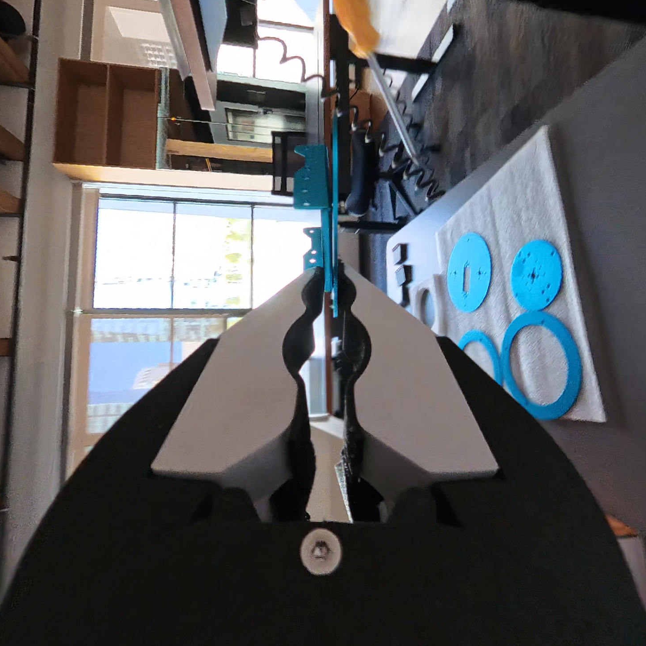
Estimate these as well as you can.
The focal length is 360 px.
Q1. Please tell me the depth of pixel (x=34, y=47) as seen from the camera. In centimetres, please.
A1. 283 cm

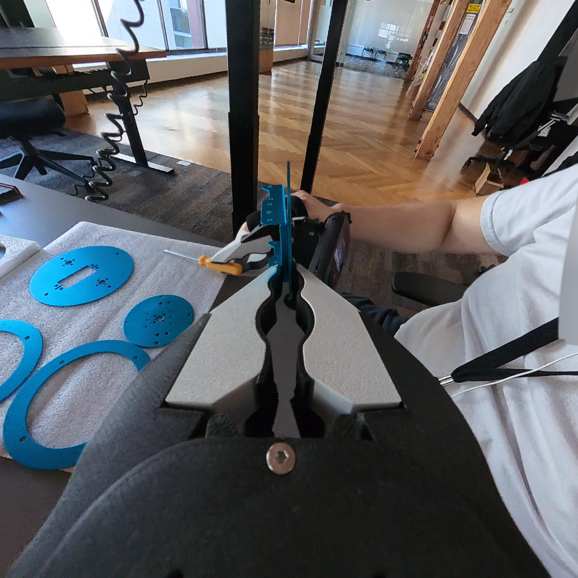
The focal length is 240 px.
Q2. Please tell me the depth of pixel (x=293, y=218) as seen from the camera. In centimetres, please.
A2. 29 cm

